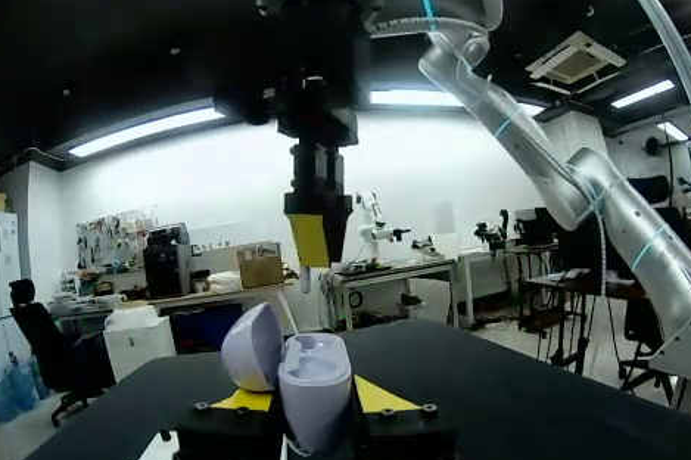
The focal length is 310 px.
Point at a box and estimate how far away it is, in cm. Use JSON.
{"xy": [261, 263], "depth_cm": 247.5}
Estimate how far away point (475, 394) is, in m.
0.319
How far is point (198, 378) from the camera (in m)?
0.509
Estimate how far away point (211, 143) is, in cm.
310.2
